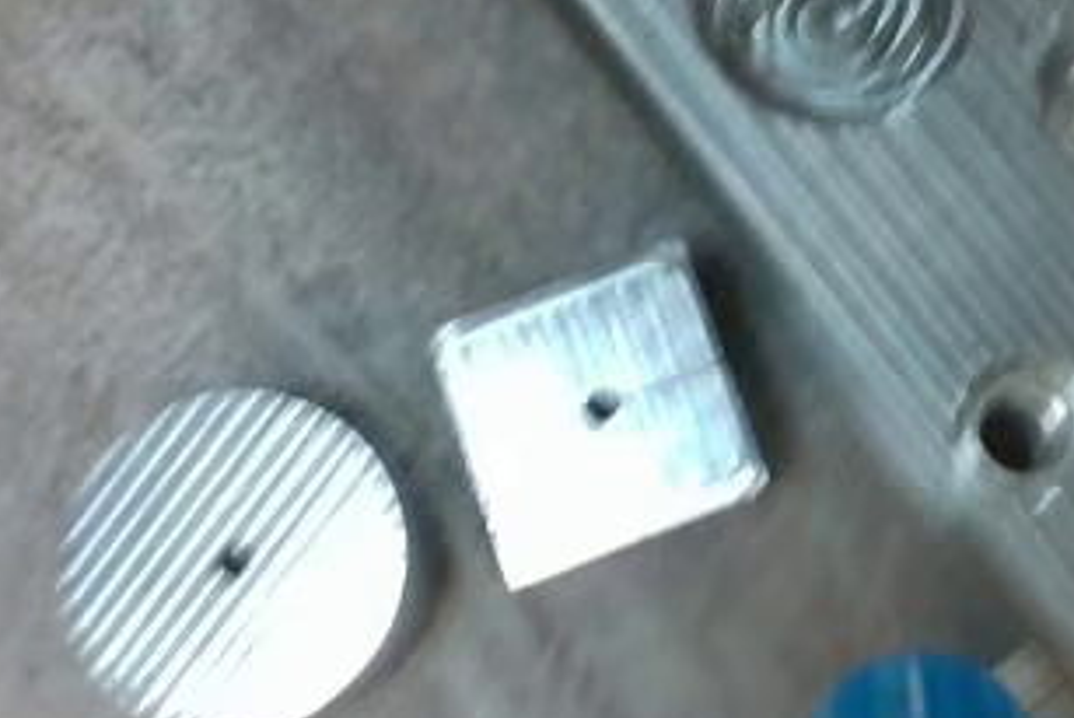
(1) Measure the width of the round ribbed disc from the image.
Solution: 5.2 cm
